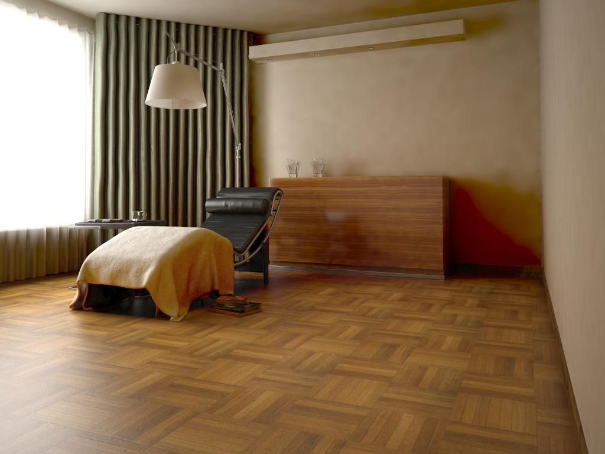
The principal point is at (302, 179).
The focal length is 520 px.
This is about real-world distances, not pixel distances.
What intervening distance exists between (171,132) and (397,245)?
248cm

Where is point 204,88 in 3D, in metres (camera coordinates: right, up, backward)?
(-1.02, 0.96, -5.46)

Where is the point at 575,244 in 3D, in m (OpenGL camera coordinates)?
(0.82, -0.19, -1.57)

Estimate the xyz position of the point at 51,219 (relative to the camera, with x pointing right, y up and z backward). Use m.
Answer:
(-2.21, -0.35, -4.60)

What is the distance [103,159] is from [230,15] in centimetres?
185

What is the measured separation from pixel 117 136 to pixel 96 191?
1.87 ft

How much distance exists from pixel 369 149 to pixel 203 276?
7.90ft

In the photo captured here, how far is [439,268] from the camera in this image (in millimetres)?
4485

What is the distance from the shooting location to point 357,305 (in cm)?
346

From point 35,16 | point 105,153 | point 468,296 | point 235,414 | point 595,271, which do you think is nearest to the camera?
point 595,271

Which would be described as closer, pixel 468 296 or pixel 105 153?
pixel 468 296

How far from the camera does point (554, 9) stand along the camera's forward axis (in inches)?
96.5

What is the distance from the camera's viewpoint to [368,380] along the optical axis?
2.07m

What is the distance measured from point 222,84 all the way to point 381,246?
7.68 ft

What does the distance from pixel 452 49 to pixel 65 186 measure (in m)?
3.79

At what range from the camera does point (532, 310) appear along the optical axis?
10.9 ft

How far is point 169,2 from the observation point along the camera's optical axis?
4715 millimetres

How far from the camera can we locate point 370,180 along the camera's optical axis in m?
4.74

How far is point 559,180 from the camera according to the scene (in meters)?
2.23

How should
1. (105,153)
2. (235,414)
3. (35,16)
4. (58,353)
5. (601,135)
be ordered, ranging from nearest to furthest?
(601,135) < (235,414) < (58,353) < (35,16) < (105,153)

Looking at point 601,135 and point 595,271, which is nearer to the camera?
point 601,135

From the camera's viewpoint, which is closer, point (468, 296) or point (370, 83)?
point (468, 296)

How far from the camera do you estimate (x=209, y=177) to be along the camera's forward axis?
5.37 m
